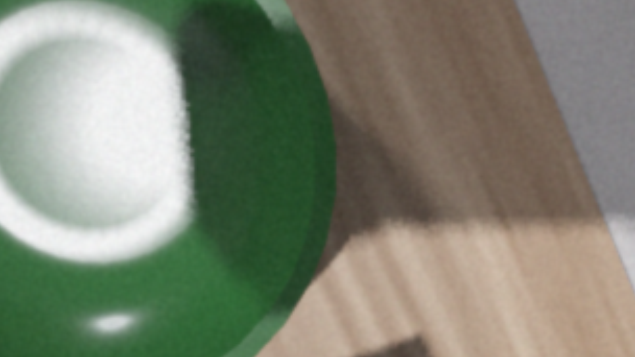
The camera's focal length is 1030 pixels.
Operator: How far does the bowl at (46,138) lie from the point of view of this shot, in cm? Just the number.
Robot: 16.7
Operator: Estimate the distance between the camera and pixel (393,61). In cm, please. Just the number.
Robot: 16.2
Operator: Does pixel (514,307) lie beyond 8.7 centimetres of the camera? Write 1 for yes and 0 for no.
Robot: 1
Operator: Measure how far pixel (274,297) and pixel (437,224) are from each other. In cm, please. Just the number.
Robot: 3.2
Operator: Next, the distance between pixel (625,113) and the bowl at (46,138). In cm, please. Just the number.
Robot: 9.1
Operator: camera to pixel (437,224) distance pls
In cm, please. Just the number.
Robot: 16.8
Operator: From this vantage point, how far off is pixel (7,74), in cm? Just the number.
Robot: 16.5
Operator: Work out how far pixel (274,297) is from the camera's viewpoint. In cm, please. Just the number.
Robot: 15.1
